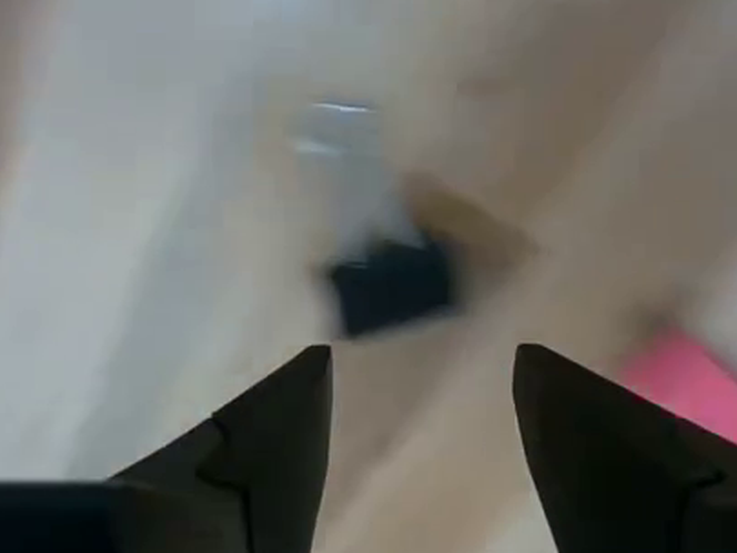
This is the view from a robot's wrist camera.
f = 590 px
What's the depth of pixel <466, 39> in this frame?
Its depth is about 13.0 cm.

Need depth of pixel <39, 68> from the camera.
Around 14.3 cm.

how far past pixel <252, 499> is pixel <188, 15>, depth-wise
7.3 cm behind.

